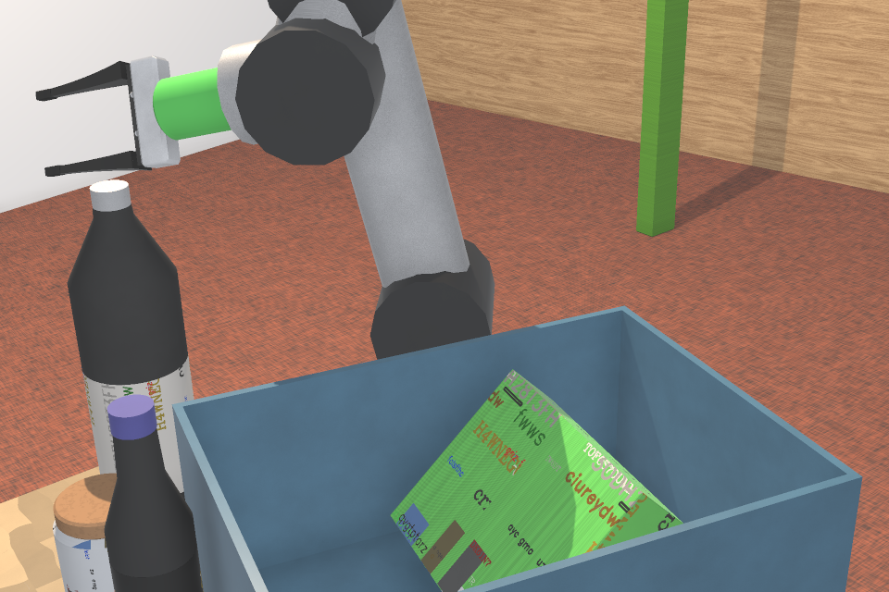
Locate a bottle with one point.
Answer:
[129, 323]

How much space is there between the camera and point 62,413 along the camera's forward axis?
252.0 cm

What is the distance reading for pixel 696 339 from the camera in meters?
2.772

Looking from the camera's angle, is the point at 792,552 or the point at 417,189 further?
the point at 417,189

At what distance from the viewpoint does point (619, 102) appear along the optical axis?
165.45 inches

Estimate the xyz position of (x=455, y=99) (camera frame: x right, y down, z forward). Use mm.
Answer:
(43, -800, 4716)

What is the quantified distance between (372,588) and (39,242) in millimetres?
2780

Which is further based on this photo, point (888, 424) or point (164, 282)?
point (888, 424)

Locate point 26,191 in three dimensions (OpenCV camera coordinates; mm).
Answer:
(-1347, -336, 3735)

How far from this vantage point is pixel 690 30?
12.869ft

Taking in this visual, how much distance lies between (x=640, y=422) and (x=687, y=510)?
0.089 m

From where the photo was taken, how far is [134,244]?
3.028 ft

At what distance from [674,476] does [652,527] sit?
0.183 m

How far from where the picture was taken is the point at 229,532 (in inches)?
28.86

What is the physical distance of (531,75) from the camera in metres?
4.424

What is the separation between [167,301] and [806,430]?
5.773 ft

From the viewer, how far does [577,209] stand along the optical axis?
359.3 centimetres

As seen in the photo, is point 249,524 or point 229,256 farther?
point 229,256
